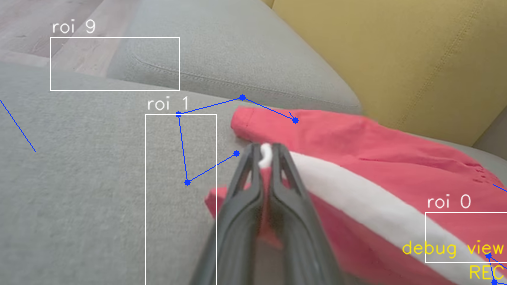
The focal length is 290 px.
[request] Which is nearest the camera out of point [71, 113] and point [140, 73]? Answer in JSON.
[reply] {"answer": "point [71, 113]"}
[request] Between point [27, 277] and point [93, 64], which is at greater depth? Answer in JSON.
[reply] {"answer": "point [93, 64]"}
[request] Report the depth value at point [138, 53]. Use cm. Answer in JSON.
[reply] {"answer_cm": 52.1}
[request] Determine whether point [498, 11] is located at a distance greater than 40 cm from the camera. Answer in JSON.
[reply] {"answer": true}
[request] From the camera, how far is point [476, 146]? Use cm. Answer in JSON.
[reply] {"answer_cm": 75.0}
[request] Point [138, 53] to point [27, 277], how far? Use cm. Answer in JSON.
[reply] {"answer_cm": 44.3}
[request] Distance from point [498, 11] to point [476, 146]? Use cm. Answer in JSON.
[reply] {"answer_cm": 37.2}
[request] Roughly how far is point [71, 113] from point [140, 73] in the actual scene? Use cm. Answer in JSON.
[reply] {"answer_cm": 24.9}
